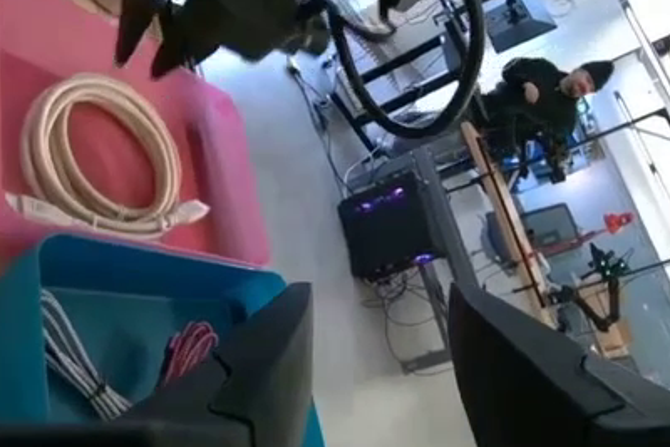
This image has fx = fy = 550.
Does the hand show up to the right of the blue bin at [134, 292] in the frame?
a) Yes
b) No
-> a
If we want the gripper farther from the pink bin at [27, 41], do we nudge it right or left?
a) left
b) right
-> b
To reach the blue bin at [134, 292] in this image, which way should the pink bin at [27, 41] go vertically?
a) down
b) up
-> a
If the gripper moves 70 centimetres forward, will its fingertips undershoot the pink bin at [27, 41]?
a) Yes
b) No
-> b
